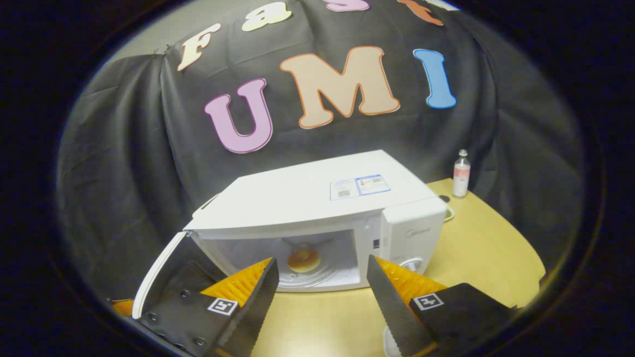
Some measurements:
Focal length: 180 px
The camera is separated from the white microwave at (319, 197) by 25.1 cm.
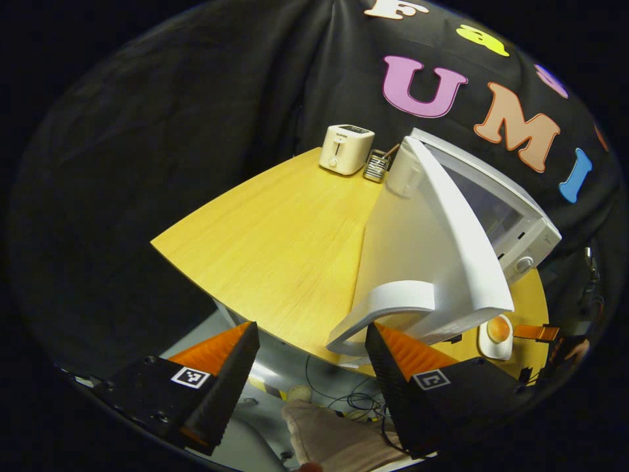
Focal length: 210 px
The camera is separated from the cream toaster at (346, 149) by 57.1 cm.
